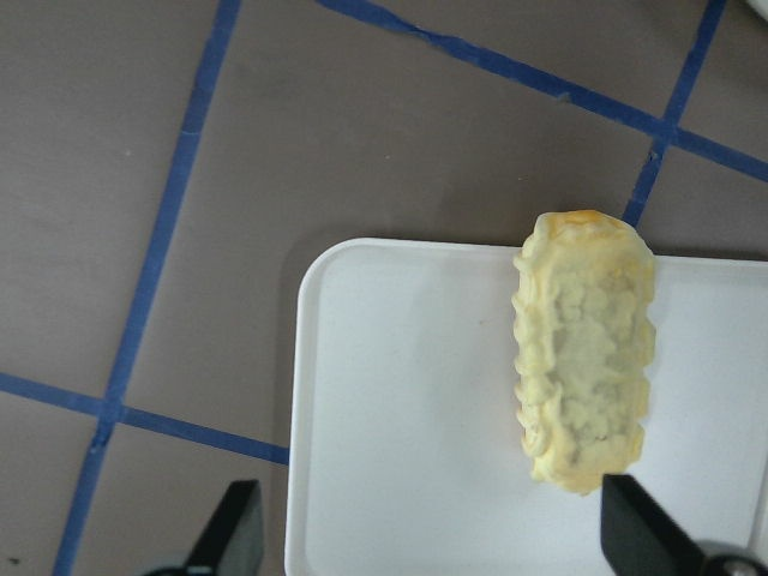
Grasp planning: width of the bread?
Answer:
Approx. 6.6 centimetres.
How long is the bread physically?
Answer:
Approx. 14.7 centimetres.
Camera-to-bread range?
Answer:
Approx. 27.2 centimetres.
